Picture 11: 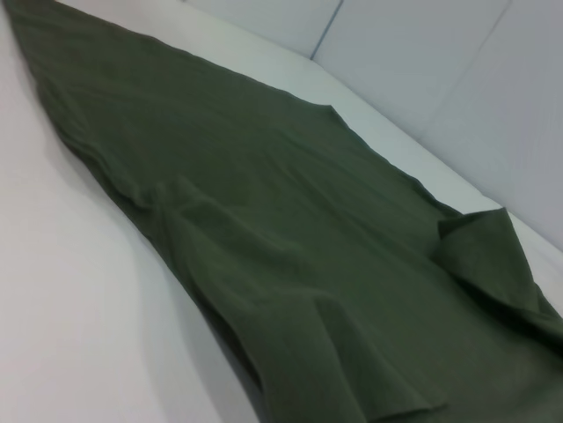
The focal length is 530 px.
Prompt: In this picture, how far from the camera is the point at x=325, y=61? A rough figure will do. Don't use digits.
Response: Fifty-three inches

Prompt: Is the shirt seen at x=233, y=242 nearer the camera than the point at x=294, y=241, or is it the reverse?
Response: The shirt seen at x=233, y=242

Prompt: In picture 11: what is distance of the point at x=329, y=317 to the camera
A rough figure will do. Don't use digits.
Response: Eleven inches

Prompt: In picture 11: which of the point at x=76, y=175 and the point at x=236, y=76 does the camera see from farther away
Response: The point at x=236, y=76

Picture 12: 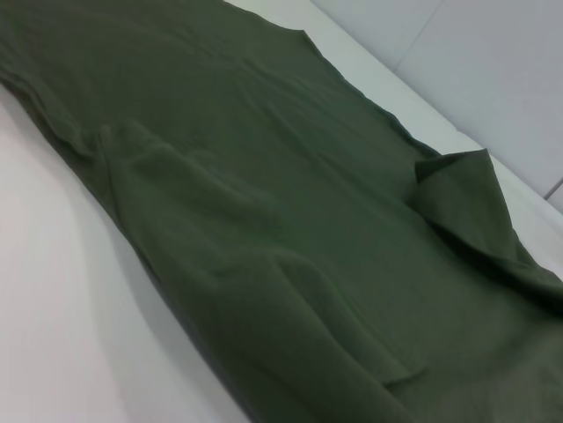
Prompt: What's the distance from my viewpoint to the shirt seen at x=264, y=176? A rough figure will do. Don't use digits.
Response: Fifteen inches

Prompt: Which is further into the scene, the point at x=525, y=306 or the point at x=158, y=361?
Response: The point at x=525, y=306

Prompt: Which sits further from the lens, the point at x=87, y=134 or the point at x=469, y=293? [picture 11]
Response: The point at x=469, y=293

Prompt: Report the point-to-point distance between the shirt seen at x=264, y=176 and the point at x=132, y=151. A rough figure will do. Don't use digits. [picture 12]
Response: Five inches

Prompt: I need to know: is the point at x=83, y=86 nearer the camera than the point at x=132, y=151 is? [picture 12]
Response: Nope

